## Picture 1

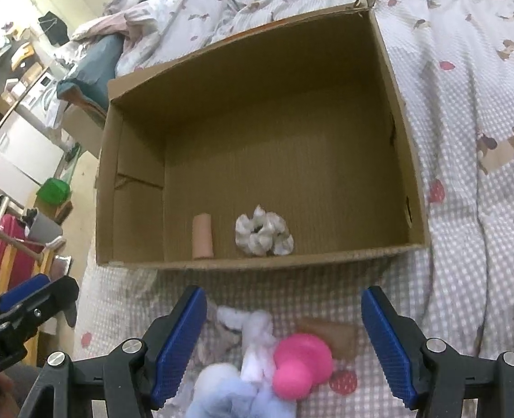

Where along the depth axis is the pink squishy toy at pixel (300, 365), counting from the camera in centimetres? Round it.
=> Roughly 17cm
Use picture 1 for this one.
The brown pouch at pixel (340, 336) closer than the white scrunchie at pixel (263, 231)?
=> Yep
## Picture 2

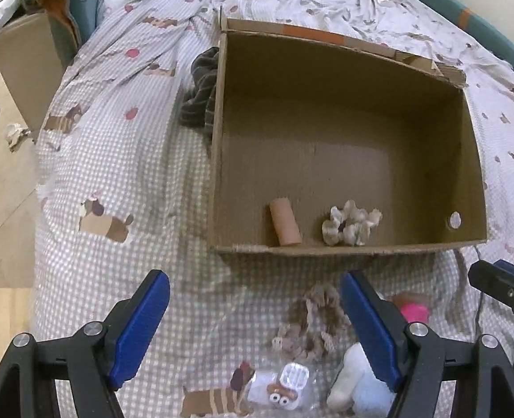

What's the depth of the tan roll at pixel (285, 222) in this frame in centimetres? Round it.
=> Roughly 27cm
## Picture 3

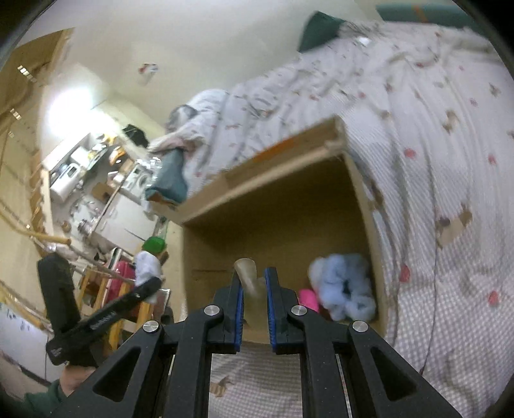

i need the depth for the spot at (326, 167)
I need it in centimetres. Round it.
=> Roughly 21cm
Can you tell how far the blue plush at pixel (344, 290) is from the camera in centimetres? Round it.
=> Roughly 22cm
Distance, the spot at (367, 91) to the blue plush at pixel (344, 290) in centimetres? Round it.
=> Roughly 53cm
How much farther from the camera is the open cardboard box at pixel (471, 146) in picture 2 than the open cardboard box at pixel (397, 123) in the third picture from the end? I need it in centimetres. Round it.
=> 7cm
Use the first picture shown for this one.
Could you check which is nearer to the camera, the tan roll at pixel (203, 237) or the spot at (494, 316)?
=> The spot at (494, 316)
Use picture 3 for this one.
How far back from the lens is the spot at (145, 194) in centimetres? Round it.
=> Roughly 60cm
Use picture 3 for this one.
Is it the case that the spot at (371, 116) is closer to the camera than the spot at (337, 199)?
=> Nope
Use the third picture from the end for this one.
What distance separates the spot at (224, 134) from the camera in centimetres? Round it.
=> Roughly 32cm
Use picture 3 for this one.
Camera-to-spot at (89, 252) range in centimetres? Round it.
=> Roughly 193cm
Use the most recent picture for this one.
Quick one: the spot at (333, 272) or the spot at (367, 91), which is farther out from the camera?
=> The spot at (367, 91)
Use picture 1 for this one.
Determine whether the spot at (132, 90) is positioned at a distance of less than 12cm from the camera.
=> Nope
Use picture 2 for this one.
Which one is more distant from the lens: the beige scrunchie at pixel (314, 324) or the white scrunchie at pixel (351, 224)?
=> The white scrunchie
